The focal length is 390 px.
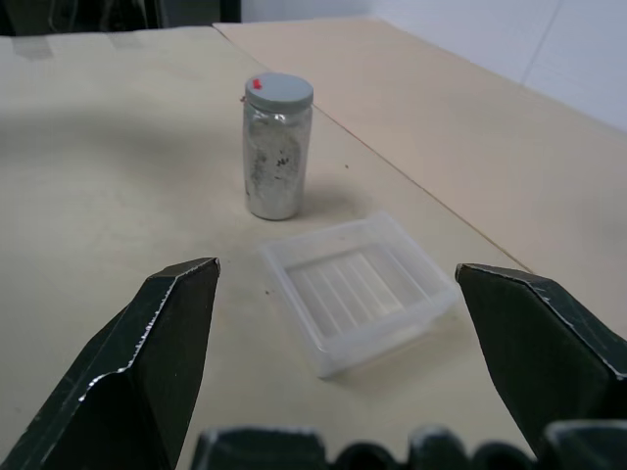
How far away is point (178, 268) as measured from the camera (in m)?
0.086

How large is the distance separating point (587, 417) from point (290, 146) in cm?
26.8

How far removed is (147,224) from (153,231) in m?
0.010

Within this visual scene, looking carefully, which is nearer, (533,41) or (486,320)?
(486,320)

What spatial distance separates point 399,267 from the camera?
0.314m

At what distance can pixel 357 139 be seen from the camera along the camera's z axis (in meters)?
0.470

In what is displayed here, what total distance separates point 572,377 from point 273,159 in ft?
0.882

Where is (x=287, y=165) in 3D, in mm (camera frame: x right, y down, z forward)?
(-15, -56, 315)

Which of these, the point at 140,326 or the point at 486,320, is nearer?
the point at 140,326

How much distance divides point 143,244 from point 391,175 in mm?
257

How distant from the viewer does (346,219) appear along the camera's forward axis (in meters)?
0.355

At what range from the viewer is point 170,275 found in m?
0.078

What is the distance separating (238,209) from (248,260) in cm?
6.5

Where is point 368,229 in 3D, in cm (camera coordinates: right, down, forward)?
(5.5, -0.5, 34.4)

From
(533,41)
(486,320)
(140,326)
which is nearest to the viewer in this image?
(140,326)

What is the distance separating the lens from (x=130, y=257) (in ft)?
0.957

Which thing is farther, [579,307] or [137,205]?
[137,205]

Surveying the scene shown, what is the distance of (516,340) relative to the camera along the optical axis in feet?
0.254

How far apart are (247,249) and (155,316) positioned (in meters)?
0.250

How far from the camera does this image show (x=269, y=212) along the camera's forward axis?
1.112ft

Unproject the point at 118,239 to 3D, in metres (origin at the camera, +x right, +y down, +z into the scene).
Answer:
(-0.148, 0.003, 0.304)

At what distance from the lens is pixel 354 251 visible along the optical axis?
0.323 m

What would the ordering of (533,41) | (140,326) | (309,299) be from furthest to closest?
(533,41) → (309,299) → (140,326)
